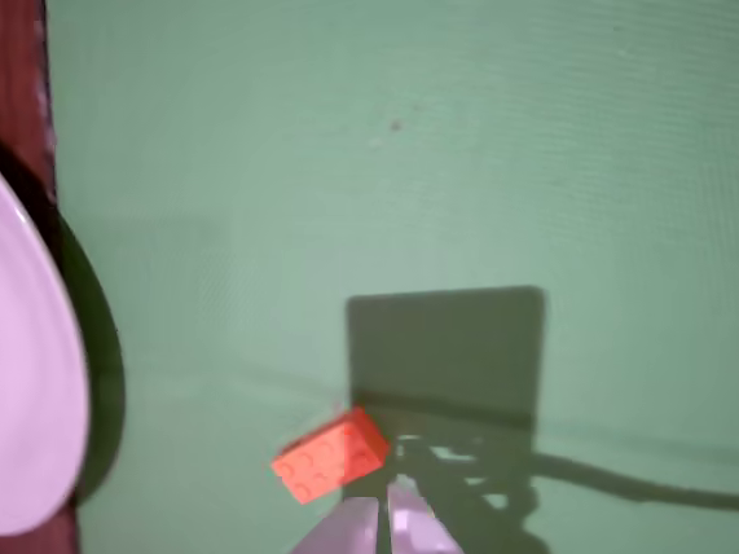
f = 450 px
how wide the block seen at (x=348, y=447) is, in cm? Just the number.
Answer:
1.9
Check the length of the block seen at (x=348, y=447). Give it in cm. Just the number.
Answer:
3.8
